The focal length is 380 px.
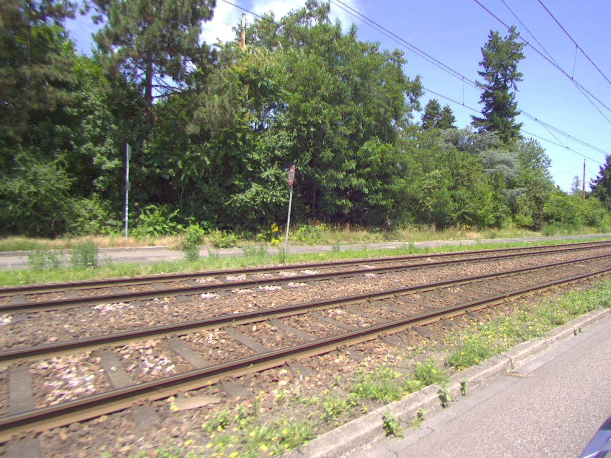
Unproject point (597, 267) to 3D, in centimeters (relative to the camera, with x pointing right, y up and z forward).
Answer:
(1011, -129, 1275)

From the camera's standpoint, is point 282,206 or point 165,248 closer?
point 165,248

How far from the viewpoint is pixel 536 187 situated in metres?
42.4

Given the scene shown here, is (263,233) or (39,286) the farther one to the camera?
(263,233)

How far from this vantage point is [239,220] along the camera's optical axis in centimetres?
1886

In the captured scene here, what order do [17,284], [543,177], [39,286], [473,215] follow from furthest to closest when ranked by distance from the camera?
[543,177] → [473,215] → [17,284] → [39,286]

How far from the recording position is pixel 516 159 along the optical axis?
39.1 meters

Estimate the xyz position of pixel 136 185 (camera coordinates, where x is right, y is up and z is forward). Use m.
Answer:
(-7.35, 1.84, 16.80)

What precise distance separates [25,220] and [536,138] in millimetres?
48773

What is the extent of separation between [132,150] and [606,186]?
9018cm

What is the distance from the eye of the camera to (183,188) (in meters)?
17.8

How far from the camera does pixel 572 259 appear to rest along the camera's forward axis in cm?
1504

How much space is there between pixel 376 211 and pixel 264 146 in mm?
10112

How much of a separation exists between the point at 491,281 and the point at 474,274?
955 mm

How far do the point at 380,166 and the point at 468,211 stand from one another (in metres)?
12.4

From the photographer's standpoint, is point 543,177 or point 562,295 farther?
point 543,177

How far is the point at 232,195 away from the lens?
55.4 ft

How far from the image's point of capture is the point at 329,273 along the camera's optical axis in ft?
29.5

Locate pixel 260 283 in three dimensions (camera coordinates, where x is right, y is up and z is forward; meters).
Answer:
(-0.92, -1.06, 7.83)

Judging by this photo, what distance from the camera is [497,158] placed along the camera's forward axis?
3918 cm

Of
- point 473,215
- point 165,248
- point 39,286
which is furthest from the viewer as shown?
point 473,215

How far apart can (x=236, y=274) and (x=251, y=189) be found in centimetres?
874

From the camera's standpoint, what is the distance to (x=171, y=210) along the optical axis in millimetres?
18761
